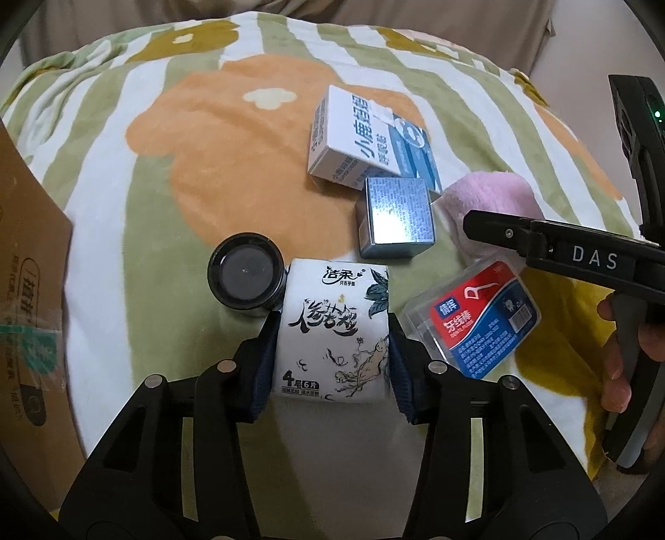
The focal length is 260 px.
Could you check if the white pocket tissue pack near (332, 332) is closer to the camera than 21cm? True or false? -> true
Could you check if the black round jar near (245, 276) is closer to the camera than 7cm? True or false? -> false
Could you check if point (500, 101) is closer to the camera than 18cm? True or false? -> false
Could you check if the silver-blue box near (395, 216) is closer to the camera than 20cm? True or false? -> true
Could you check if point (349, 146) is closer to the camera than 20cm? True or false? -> true
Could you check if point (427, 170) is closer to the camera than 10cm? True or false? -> false
